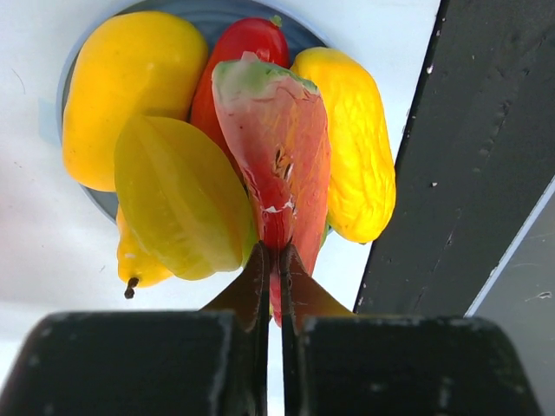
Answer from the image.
Need the left-right offset of the watermelon slice at (277,147) wrt the fingertips.
Right 0.001 m
